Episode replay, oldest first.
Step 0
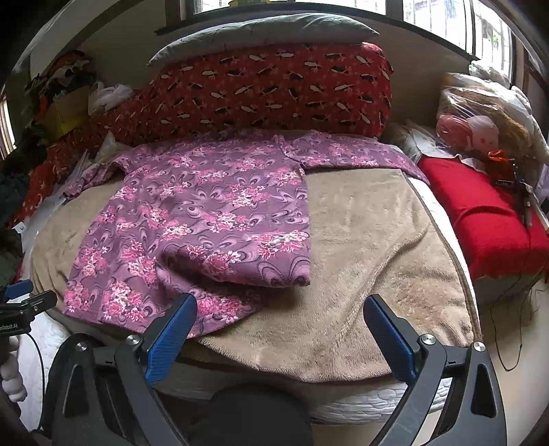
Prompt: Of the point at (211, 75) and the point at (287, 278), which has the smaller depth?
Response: point at (287, 278)

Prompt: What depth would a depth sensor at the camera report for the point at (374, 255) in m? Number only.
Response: 0.260

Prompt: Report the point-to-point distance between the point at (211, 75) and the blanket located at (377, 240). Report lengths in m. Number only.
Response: 0.636

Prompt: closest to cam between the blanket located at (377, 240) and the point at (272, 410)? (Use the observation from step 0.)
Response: point at (272, 410)

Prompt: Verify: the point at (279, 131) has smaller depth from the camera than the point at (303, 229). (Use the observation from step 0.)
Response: nope

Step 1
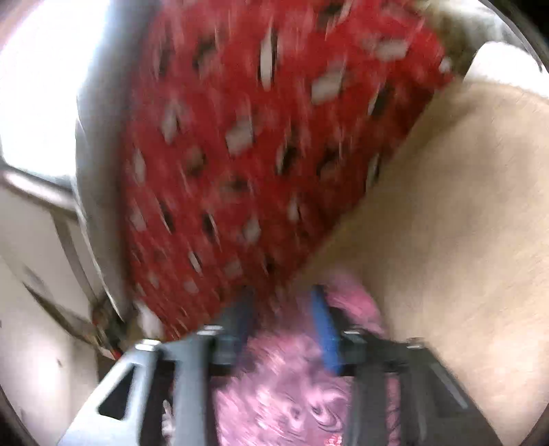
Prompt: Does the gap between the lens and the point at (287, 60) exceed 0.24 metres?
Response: nope

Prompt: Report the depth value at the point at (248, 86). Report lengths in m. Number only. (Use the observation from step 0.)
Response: 0.512

